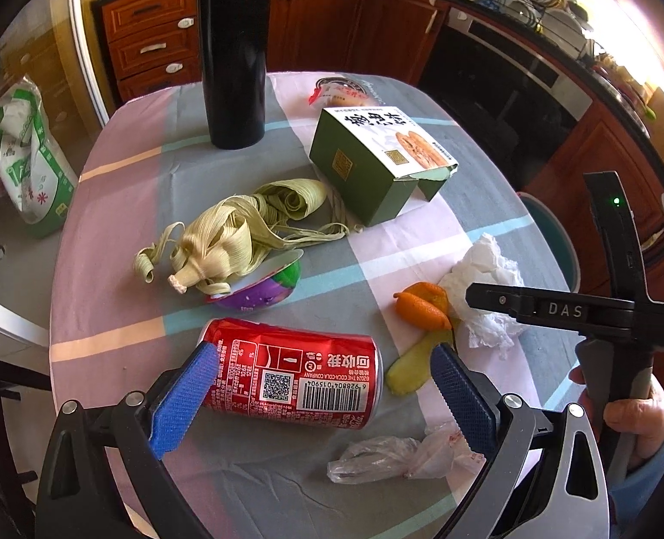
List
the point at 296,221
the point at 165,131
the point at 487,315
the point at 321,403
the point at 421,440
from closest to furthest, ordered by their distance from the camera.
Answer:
the point at 321,403 < the point at 421,440 < the point at 487,315 < the point at 296,221 < the point at 165,131

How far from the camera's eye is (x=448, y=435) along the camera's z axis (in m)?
0.133

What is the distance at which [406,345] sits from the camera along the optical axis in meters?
0.187

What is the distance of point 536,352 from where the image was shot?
0.673 feet

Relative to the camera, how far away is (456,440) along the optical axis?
13.2 cm

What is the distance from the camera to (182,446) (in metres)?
0.124

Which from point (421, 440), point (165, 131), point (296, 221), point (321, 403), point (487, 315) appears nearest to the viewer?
point (321, 403)

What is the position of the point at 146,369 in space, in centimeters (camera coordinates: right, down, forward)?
(-12.9, 7.0, 14.2)

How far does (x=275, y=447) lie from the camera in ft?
0.455

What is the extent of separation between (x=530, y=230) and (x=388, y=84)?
349 millimetres

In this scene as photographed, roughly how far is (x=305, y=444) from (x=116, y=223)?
0.799 feet

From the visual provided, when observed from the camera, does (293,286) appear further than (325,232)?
No

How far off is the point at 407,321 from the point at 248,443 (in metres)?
0.144

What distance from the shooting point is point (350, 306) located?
193 millimetres

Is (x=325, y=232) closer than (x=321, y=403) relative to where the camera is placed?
No

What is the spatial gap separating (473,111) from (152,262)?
951mm

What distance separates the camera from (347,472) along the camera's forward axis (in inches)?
5.01

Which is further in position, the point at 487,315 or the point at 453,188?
the point at 453,188

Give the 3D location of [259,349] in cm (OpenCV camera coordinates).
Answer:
(-3.5, 3.9, 12.0)

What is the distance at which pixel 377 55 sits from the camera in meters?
0.960

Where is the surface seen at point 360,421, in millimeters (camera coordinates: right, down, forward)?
(15, 78, 119)

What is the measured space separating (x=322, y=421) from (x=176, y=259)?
0.125 meters

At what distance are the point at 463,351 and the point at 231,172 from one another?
10.38 inches
